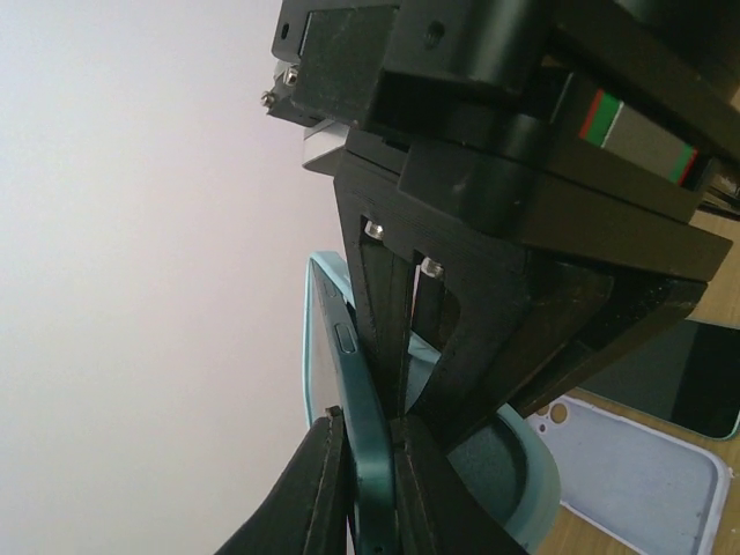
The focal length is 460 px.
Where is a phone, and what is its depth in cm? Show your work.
Position in the image: (682, 378)
Edges: (656, 416), (693, 321)
Size in pixels = √((693 − 656)² + (416 − 321)²) = 102 px
True size ≈ 6.8 cm
Depth = focal length × true size ÷ size in pixels = 460 × 6.8 ÷ 102 = 30.7 cm
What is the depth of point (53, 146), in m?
0.396
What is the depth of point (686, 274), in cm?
8.1
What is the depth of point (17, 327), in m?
0.401
